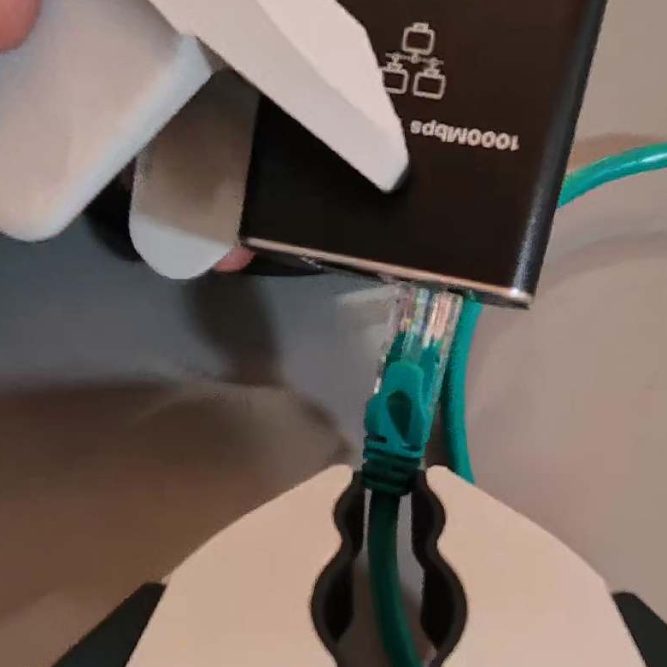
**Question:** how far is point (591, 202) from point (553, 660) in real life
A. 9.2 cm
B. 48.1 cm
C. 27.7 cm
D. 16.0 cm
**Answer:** D.

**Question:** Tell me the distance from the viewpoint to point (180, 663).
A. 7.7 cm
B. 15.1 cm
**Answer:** A.

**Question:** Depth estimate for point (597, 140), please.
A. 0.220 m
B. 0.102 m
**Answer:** A.

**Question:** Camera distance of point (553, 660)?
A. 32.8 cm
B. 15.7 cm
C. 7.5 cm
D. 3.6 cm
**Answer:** C.

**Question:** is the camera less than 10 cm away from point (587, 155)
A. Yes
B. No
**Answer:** B.

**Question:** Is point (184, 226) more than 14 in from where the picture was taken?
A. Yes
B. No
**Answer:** B.

